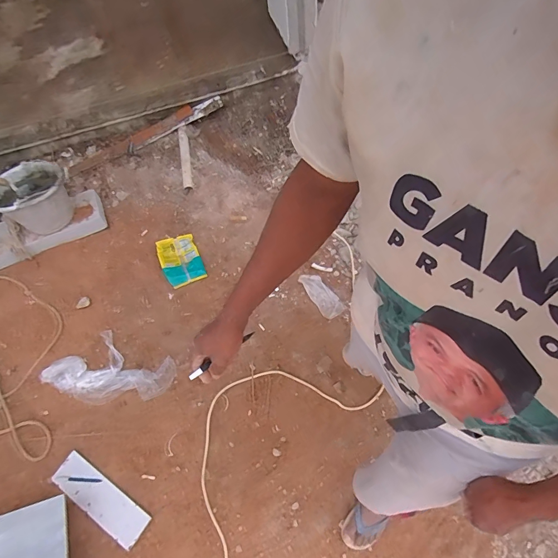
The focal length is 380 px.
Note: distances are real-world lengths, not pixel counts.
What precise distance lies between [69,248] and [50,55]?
1375 millimetres

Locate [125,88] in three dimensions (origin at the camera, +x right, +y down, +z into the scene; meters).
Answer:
(-0.850, -1.057, 2.090)

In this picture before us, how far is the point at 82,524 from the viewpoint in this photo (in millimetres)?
1193

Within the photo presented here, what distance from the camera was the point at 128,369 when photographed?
1433 mm

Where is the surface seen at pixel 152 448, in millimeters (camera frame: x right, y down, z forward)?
(-430, 575, 1280)

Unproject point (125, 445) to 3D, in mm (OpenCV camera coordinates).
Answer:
(-525, 569, 1287)

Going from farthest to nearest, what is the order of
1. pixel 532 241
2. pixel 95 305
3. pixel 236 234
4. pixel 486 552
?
pixel 236 234 > pixel 95 305 > pixel 486 552 > pixel 532 241

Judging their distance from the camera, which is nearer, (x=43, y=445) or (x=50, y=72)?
(x=43, y=445)

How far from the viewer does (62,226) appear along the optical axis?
171.2 centimetres

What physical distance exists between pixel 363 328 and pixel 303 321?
90.6 centimetres

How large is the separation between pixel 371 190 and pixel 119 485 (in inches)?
53.07

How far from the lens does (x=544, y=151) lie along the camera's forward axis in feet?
0.573

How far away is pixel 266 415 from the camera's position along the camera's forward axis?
1308 mm

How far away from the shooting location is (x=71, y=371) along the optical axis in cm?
143.2

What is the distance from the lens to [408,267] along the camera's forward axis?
0.864 ft

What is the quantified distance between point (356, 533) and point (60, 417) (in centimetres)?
107.3

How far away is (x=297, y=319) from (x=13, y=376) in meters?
1.107

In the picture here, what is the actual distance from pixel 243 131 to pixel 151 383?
138.4 cm

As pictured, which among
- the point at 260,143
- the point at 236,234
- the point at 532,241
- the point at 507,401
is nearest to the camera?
the point at 532,241

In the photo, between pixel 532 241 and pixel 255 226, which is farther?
pixel 255 226

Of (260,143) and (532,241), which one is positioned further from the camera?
(260,143)

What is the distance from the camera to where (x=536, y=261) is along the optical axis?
19.8cm

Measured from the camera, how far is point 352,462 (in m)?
1.237
